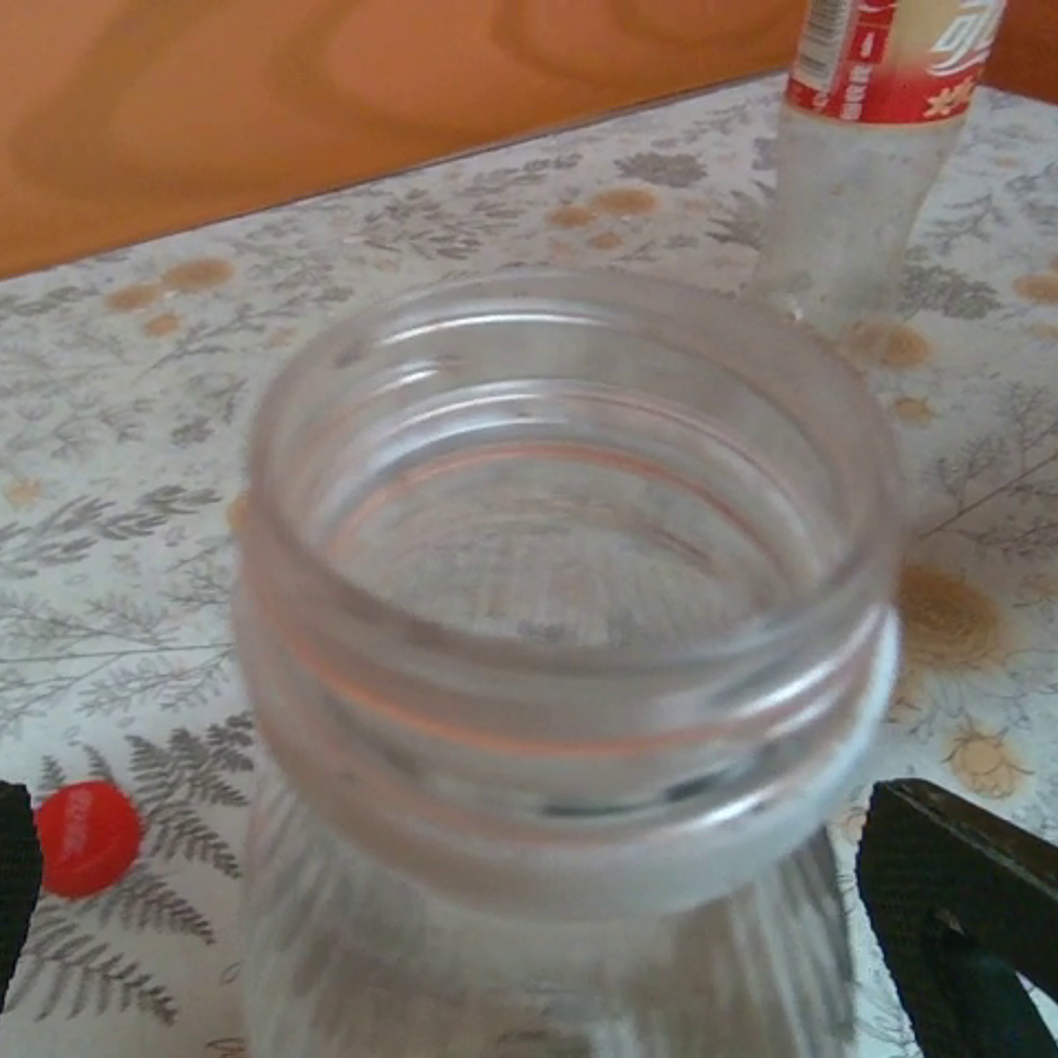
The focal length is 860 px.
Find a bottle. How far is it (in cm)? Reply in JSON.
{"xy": [569, 541], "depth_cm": 32.0}
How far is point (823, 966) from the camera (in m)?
0.208
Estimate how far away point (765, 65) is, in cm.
74.5
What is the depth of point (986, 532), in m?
0.312
